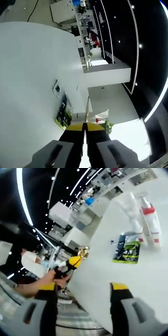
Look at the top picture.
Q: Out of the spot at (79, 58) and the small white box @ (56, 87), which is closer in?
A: The small white box @ (56, 87)
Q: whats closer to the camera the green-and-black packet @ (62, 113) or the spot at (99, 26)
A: The green-and-black packet @ (62, 113)
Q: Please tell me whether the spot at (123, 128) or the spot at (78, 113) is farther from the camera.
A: The spot at (123, 128)
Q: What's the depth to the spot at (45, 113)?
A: About 16.8 centimeters
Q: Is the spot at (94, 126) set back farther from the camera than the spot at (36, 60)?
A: No
